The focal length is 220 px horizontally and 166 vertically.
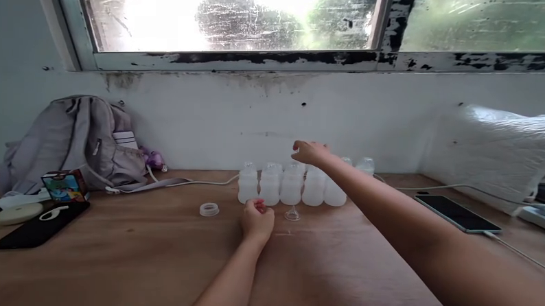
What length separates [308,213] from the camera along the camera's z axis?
0.51 meters

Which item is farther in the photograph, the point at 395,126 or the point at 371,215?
the point at 395,126

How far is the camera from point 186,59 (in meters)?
0.63

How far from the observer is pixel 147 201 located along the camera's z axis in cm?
51.5

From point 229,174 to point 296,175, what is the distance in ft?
0.88

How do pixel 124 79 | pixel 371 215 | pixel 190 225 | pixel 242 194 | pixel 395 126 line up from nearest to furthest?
pixel 371 215
pixel 190 225
pixel 242 194
pixel 124 79
pixel 395 126

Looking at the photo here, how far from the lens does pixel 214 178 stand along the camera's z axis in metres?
0.66

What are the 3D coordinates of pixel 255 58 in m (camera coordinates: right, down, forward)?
(-0.052, -0.369, 0.643)

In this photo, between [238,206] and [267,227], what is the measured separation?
0.510 ft

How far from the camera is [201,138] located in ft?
2.32

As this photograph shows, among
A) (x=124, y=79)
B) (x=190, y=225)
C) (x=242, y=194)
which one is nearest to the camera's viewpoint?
(x=190, y=225)

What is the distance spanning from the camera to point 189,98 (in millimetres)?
641

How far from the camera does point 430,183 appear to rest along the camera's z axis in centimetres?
74.6

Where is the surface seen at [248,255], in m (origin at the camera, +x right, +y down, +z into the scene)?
(-0.035, 0.196, 0.309)

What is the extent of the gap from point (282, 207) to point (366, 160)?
0.840ft

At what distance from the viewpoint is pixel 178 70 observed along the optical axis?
619mm

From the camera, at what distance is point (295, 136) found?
2.344 feet

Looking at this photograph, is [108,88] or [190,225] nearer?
[190,225]

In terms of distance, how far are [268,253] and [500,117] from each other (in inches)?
27.89

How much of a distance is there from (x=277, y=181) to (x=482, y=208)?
51.4cm

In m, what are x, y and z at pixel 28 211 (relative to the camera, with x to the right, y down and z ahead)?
(-0.543, 0.173, 0.427)

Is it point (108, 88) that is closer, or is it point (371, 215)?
point (371, 215)

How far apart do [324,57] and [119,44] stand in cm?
272.5
